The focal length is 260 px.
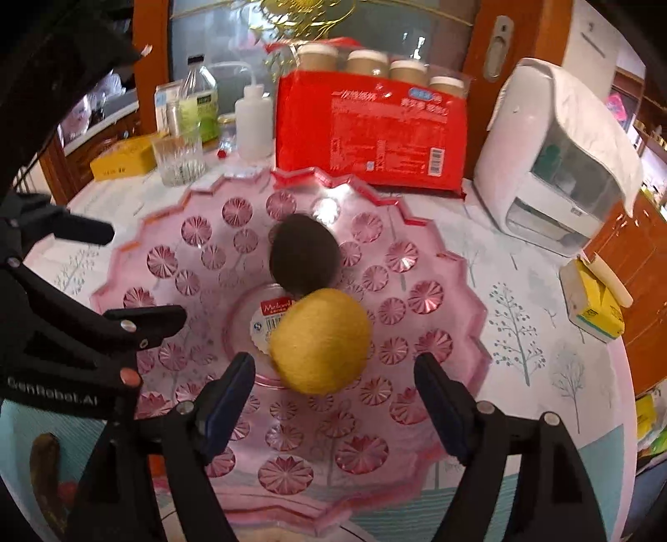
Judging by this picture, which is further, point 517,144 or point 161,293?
point 517,144

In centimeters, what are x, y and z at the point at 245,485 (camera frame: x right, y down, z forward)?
(-4.3, 9.5, 8.9)

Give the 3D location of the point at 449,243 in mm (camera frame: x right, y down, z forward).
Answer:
(147, -55, 300)

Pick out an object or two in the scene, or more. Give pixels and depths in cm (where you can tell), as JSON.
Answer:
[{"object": "red packet", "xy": [370, 133], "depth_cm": 27.6}, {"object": "white appliance", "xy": [559, 166]}, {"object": "pink glass fruit plate", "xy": [417, 300]}, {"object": "glass tumbler", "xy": [179, 160]}, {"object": "dark avocado", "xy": [304, 259], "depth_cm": 19.8}, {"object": "yellow pear-like fruit", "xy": [321, 340], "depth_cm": 13.1}]

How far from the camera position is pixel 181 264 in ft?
0.620

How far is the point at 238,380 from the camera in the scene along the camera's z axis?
0.092 metres

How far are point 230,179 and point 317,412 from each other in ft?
0.706

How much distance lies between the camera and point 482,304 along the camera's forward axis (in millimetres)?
155

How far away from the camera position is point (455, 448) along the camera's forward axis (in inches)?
2.50

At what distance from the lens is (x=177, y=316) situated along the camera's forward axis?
113 mm

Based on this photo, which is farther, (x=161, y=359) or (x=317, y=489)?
(x=161, y=359)

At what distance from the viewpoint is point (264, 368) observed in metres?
0.181

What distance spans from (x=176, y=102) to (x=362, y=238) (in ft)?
1.480

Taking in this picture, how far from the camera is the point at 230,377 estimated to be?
0.299ft

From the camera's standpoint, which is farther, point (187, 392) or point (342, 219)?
point (342, 219)

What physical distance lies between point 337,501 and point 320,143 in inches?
13.09

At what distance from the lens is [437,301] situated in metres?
0.178

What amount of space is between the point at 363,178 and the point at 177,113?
0.386 meters
